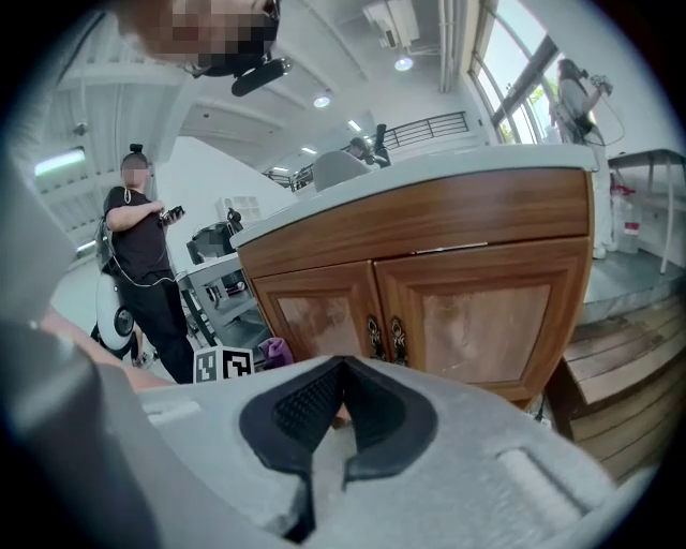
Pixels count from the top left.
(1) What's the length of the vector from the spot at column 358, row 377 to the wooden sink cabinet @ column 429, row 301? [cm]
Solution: approximately 14.3 centimeters
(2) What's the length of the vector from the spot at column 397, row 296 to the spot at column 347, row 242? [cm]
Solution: approximately 9.2 centimeters
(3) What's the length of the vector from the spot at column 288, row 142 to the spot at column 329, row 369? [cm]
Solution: approximately 740.4 centimeters
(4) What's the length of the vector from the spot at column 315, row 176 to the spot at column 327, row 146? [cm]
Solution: approximately 615.5 centimeters
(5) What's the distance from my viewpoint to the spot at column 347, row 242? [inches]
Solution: approximately 8.0 inches
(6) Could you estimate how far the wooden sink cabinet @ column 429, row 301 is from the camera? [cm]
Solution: approximately 18.7 centimeters
